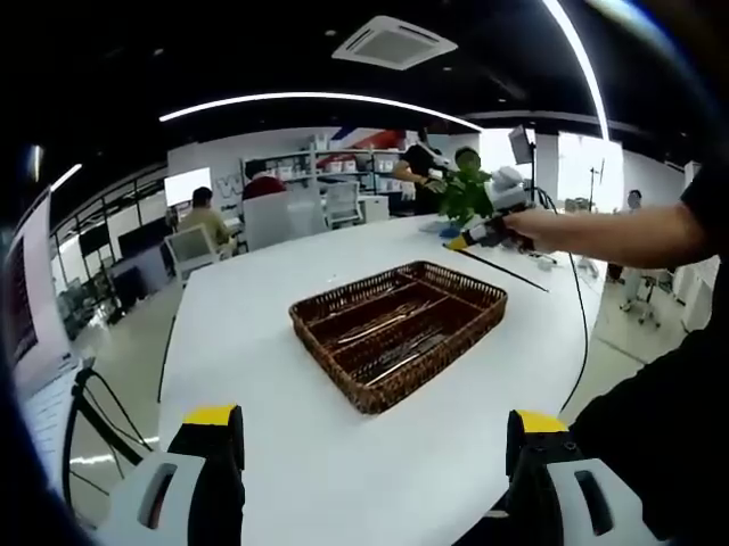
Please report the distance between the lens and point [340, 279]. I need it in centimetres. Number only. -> 65.1
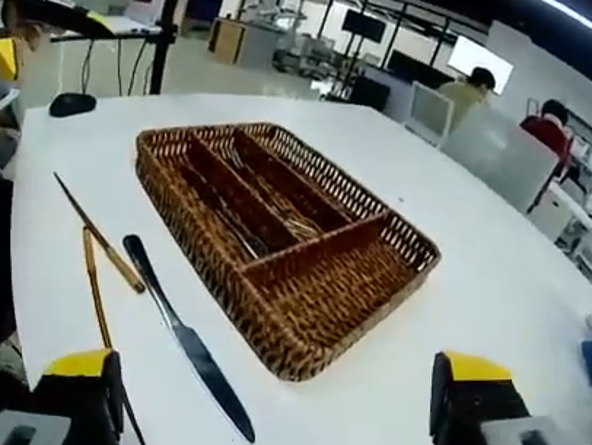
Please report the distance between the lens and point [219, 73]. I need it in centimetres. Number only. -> 371.5
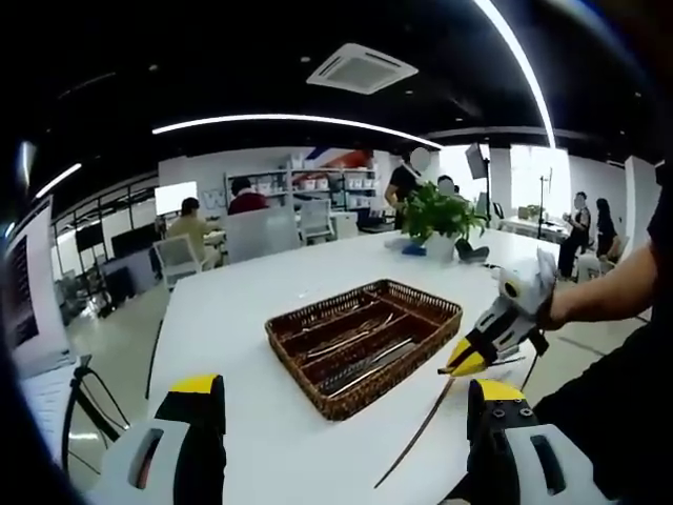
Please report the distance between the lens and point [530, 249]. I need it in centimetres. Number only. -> 102.8
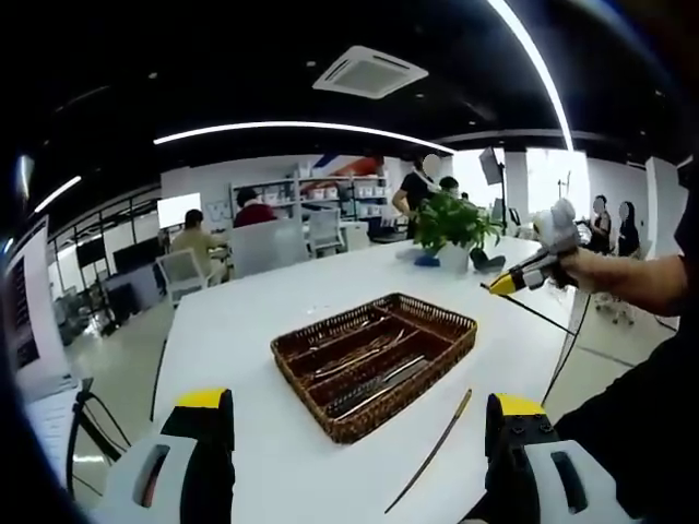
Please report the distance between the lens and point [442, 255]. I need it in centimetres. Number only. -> 92.9
